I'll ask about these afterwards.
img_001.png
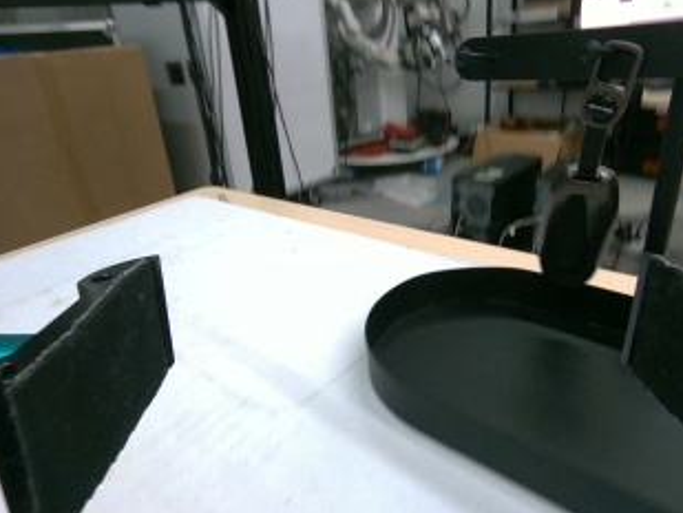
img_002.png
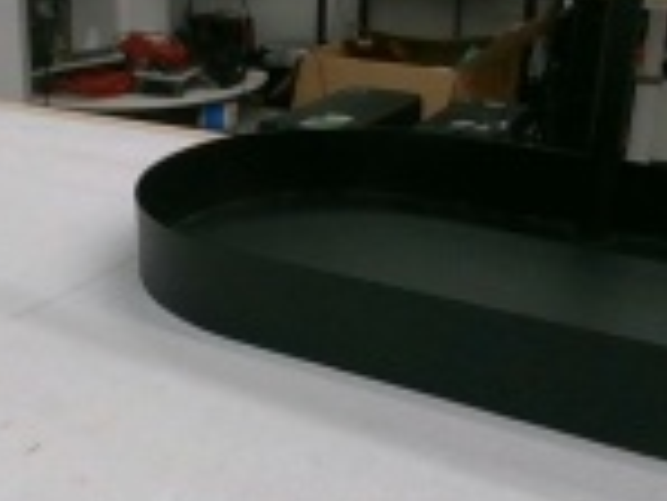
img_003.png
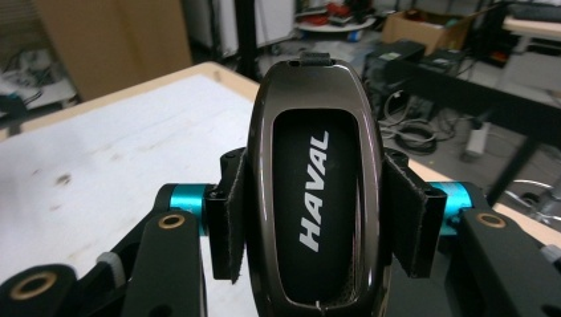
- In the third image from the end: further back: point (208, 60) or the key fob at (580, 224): point (208, 60)
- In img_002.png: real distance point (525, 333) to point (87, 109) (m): 2.84
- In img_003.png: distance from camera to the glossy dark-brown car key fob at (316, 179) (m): 0.08
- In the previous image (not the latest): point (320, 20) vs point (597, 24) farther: point (320, 20)
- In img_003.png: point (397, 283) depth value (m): 0.29
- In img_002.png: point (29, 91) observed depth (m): 2.79
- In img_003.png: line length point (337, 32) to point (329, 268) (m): 3.06
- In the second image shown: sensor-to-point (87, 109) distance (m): 2.93
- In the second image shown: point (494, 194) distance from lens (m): 0.41
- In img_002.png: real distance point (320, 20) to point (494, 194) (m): 3.12
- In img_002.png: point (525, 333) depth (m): 0.25
